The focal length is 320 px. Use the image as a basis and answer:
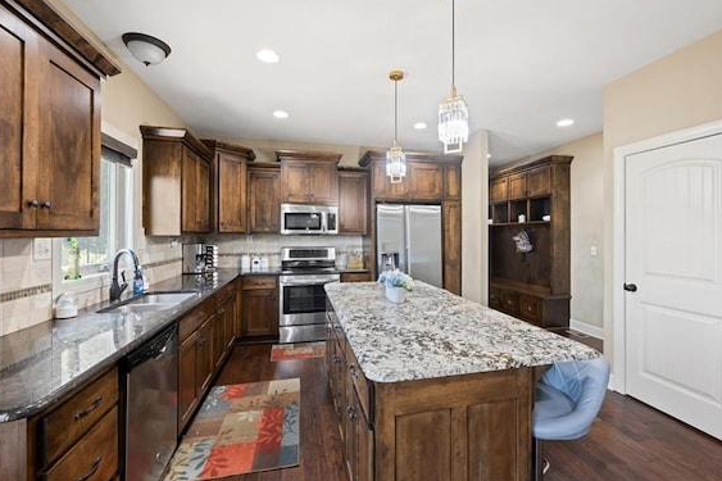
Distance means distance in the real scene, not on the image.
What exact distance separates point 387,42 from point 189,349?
103 inches

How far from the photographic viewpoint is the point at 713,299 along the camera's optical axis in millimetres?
2171

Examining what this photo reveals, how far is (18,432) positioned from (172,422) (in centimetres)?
123

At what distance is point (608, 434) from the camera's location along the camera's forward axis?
2.25 m

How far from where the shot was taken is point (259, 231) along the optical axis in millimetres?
4579

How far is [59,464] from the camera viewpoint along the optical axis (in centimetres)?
112

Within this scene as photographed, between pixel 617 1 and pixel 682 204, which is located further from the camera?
pixel 682 204

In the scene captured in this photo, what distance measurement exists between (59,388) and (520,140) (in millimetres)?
5297

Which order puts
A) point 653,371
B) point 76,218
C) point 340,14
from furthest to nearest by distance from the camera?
1. point 653,371
2. point 340,14
3. point 76,218

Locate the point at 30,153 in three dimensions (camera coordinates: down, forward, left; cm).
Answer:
(-35, 134, 130)

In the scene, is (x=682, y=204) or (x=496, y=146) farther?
(x=496, y=146)

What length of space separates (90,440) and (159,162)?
248 centimetres

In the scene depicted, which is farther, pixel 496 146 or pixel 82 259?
pixel 496 146

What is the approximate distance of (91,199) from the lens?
5.70ft

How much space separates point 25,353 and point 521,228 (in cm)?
597

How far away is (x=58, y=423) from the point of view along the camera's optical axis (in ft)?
3.62

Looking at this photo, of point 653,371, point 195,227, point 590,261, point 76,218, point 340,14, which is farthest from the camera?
point 590,261

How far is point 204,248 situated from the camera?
436 cm

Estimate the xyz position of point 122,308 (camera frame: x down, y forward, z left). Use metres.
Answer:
(0.46, 2.31, 1.62)

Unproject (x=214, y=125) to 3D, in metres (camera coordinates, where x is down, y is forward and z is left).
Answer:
(-1.50, 4.27, 1.88)

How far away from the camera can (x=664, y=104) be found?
2440mm

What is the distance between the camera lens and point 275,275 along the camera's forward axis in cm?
424

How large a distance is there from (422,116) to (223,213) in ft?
9.02
